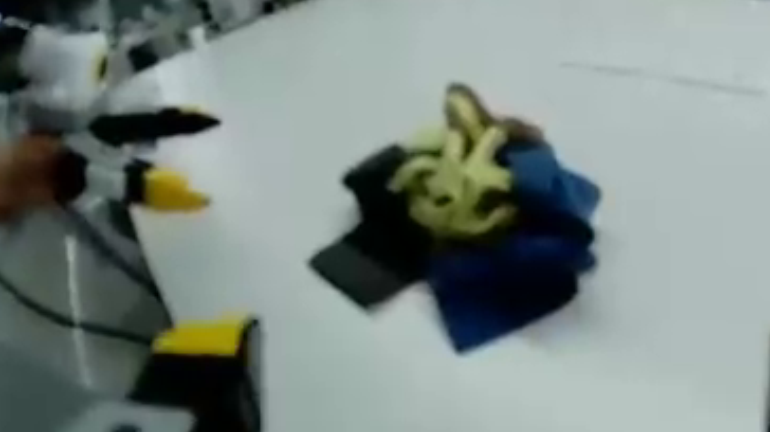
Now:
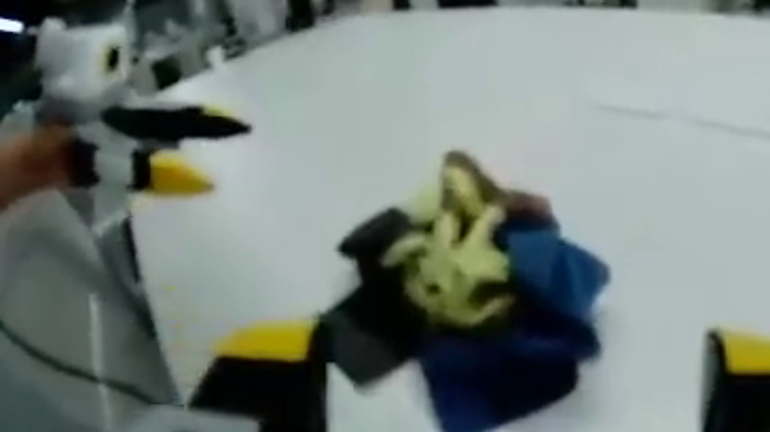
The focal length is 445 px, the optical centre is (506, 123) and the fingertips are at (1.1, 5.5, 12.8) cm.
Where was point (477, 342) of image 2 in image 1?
[482, 252]
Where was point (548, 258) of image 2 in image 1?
[547, 172]
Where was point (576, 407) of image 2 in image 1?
[578, 313]
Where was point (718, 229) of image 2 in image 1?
[699, 167]
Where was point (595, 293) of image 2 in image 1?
[590, 208]
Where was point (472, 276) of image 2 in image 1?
[479, 184]
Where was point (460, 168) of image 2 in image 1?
[461, 97]
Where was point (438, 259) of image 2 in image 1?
[447, 172]
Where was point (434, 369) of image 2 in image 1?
[442, 283]
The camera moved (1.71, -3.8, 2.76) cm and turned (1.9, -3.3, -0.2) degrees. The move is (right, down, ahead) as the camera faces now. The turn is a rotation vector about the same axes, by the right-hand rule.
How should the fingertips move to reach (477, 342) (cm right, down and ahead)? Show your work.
Match in image 1: (482, 252)
Lens distortion: too large to triangulate
Estimated depth ≈ 23.0 cm
Right of the camera ≈ -1.7 cm
Down from the camera ≈ 12.3 cm
Offset = (right, down, depth) − fingertips = (-1.7, 12.3, 23.0) − (1.1, 5.5, 12.8) = (-2.8, 6.8, 10.2) cm
Is that point where the fingertips would close? no
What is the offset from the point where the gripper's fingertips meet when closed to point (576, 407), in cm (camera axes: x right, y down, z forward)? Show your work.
Match in image 1: (578, 313)
Lens distortion: too large to triangulate
Estimated depth ≈ 21.3 cm
Right of the camera ≈ 3.9 cm
Down from the camera ≈ 16.1 cm
Offset = (right, down, depth) − fingertips = (3.9, 16.1, 21.3) − (1.1, 5.5, 12.8) = (2.8, 10.6, 8.5) cm
Is that point where the fingertips would close? no
